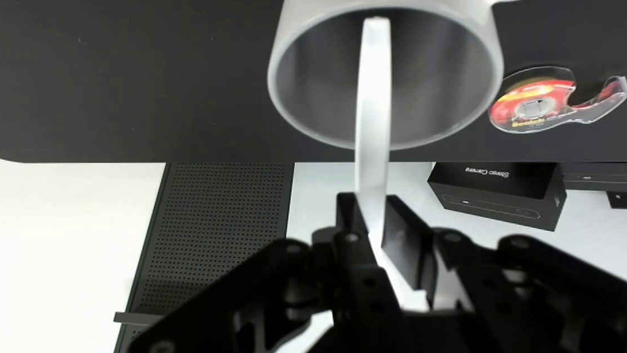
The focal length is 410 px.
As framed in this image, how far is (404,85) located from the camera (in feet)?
0.629

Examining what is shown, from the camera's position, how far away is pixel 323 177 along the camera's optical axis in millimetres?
890

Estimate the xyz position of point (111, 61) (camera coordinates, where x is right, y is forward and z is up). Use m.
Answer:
(-0.175, 0.347, 0.099)

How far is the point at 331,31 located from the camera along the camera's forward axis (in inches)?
7.43

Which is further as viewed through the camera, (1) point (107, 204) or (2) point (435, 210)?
(1) point (107, 204)

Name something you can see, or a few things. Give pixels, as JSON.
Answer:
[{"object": "white spoon", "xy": [373, 98]}]

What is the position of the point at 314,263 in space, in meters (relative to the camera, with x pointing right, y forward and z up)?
(0.000, 0.121, -0.026)

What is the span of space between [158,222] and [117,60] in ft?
1.887

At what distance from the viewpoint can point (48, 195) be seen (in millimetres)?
951

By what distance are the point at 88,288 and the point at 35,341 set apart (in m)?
0.137

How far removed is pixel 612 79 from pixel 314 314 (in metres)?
0.303

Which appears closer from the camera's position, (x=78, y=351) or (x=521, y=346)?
(x=521, y=346)

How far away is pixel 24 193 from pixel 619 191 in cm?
124.1

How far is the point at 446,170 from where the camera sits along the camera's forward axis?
0.723 metres

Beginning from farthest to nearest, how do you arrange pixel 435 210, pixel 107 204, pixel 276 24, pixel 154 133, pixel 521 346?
pixel 107 204 > pixel 435 210 > pixel 154 133 > pixel 276 24 > pixel 521 346

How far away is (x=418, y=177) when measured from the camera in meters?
0.852

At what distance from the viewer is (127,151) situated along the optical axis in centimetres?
48.6

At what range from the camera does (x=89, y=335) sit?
0.836m
